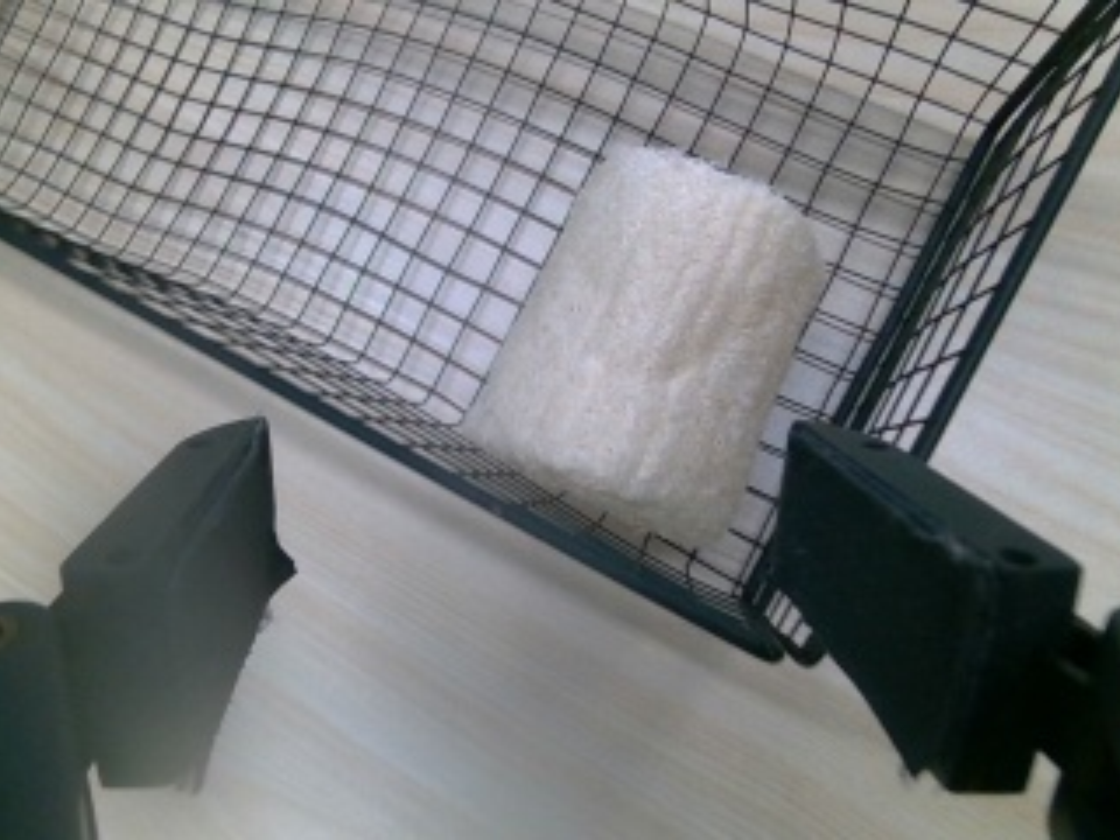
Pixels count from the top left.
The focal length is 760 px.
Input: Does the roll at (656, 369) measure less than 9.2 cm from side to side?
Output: Yes.
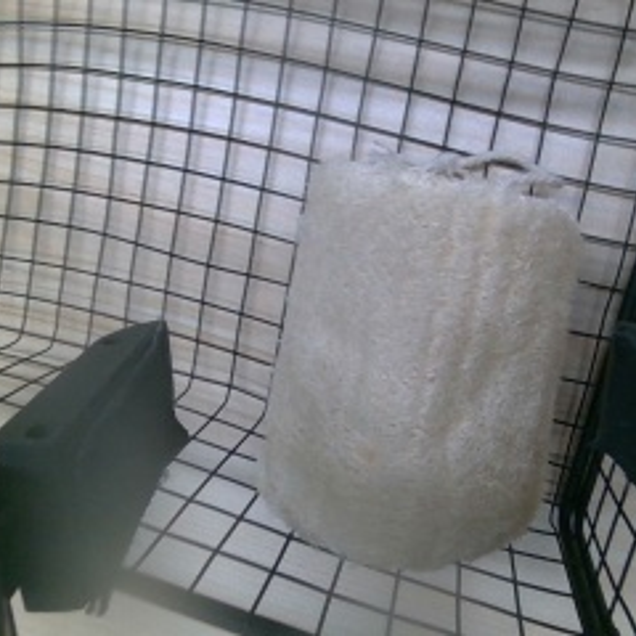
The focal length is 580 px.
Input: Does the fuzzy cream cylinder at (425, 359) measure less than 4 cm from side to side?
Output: No.
